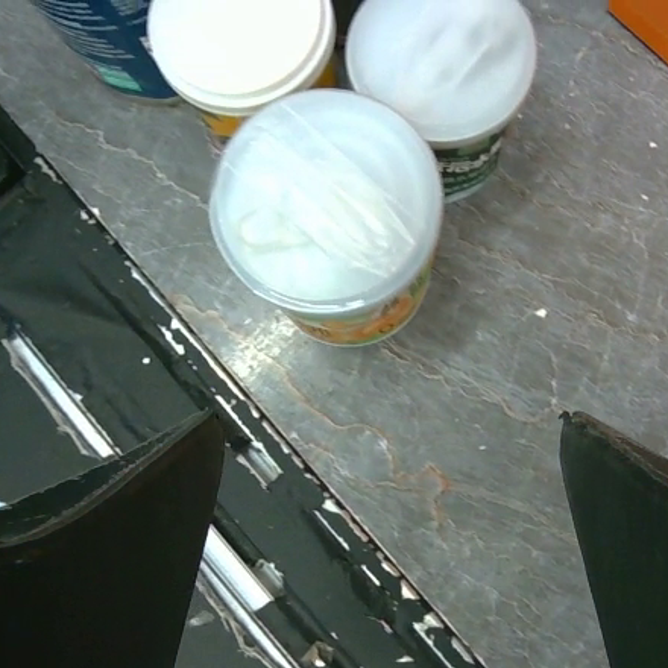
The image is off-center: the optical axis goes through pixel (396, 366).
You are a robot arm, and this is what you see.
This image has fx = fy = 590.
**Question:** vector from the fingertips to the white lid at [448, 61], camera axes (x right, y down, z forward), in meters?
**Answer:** (0.020, -0.125, 0.060)

